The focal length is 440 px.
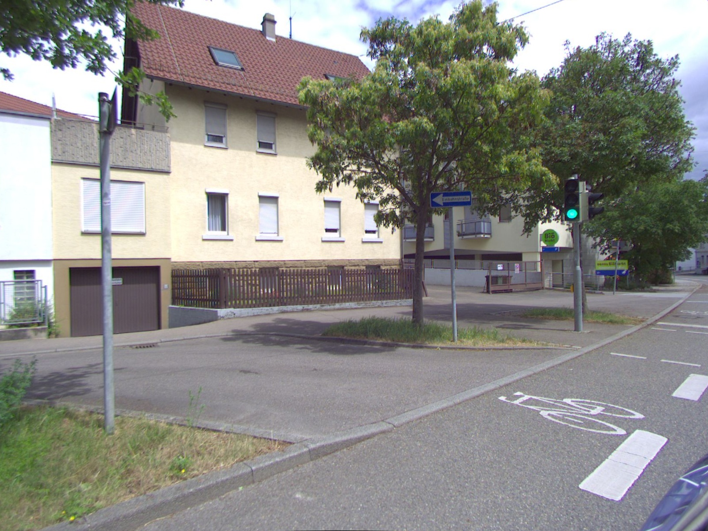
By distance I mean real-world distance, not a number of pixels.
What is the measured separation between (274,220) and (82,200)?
20.8 feet

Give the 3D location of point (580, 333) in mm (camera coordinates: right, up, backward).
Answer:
(4668, -1350, -9221)

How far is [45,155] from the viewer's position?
12164 mm

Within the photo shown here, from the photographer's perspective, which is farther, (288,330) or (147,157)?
(147,157)

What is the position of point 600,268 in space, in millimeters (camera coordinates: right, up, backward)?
(16983, -195, -30796)

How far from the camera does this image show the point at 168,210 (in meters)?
14.1

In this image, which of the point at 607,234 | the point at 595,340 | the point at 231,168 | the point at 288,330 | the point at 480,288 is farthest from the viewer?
the point at 607,234

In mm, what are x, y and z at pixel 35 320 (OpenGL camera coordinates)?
(-8482, -1410, -11446)

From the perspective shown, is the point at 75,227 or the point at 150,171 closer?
the point at 75,227

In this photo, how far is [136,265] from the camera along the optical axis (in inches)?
543

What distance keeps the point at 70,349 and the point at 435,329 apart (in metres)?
7.49

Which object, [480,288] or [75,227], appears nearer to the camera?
[75,227]

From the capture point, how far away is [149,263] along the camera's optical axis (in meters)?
13.8

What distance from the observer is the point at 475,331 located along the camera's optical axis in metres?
8.87

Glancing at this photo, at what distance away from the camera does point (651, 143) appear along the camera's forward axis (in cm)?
1252

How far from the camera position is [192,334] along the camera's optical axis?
10.4m

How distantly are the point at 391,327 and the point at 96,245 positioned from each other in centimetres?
949

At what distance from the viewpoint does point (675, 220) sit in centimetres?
2759

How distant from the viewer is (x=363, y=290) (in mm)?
15333

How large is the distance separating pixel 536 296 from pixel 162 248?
647 inches

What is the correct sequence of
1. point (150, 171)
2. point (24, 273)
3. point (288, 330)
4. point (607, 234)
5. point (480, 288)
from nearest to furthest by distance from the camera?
point (288, 330)
point (24, 273)
point (150, 171)
point (480, 288)
point (607, 234)

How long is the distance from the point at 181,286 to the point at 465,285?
17882 mm

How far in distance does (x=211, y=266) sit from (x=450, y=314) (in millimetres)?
8291
